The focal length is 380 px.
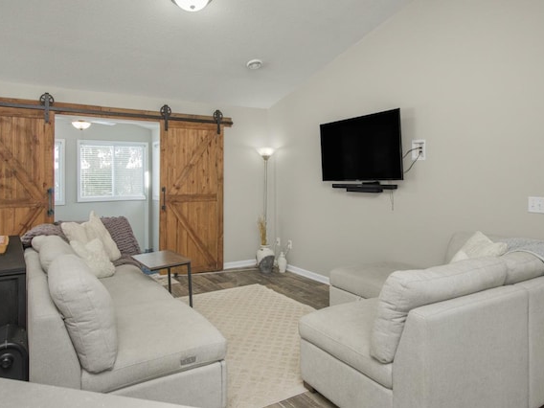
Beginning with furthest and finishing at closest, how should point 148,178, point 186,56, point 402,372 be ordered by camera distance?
point 148,178, point 186,56, point 402,372

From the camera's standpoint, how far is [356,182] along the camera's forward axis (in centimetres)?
437

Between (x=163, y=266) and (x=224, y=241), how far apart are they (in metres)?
2.36

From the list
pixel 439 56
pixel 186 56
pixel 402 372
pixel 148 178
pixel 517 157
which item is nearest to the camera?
pixel 402 372

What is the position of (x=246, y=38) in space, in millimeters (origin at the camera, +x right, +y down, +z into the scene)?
(-262, -1692, 3935)

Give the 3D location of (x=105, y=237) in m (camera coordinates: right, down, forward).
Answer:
(-1.59, 0.32, 3.65)

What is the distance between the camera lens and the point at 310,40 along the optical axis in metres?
4.11

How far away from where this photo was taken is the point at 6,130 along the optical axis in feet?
13.8

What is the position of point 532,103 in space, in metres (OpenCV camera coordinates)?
(1.90, -0.73, 2.85)

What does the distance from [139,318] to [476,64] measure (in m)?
3.20

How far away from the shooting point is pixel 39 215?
444cm

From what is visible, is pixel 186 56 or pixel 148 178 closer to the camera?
pixel 186 56

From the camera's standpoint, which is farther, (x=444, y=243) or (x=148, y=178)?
(x=148, y=178)

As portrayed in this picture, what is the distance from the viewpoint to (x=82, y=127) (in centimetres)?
568

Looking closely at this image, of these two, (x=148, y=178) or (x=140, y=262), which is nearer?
(x=140, y=262)

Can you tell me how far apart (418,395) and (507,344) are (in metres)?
0.61

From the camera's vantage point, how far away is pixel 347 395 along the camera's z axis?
80.8 inches

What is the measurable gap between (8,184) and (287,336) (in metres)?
3.53

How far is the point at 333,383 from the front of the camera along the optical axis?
215 cm

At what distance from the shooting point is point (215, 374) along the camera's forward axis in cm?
203

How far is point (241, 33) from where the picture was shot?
150 inches

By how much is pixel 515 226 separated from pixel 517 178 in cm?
37

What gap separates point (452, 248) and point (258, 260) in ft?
9.45
